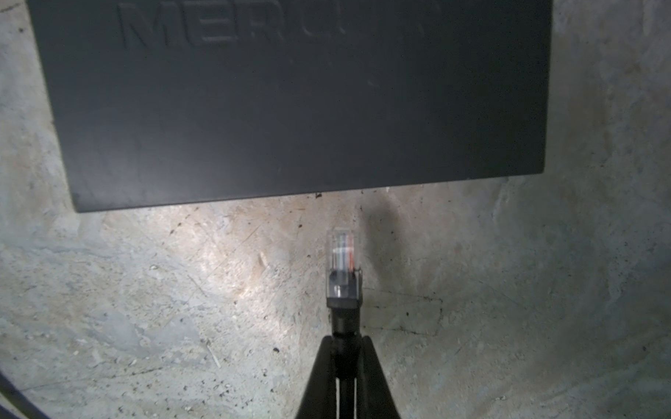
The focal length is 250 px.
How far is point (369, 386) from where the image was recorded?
6.7cm

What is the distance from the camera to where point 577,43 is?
0.337ft

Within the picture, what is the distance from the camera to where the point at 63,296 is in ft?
0.37

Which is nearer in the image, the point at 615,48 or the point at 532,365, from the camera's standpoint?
the point at 615,48

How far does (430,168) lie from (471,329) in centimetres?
8.6

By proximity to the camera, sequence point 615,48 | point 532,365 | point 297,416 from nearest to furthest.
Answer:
point 297,416, point 615,48, point 532,365

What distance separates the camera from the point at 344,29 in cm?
7.6

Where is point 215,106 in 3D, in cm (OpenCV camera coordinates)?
(-3.7, -3.0, 7.9)

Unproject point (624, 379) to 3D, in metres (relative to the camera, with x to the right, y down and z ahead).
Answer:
(0.159, 0.088, 0.130)

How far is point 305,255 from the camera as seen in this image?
0.371 ft

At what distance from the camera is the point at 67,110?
0.256 ft

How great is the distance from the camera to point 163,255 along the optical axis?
0.11 m

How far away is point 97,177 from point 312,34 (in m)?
0.08

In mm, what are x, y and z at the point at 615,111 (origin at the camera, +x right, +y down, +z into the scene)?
(128, -42, 108)

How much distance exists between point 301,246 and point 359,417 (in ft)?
0.21

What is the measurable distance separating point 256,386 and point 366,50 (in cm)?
14.3

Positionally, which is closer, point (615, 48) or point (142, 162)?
point (142, 162)

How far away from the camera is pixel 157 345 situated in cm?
11.8

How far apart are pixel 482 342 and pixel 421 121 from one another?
0.361 feet

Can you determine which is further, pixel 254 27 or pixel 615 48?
pixel 615 48

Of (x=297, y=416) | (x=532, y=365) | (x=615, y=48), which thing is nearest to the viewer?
(x=297, y=416)

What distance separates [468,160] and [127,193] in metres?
0.11

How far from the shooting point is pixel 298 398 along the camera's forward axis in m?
0.12
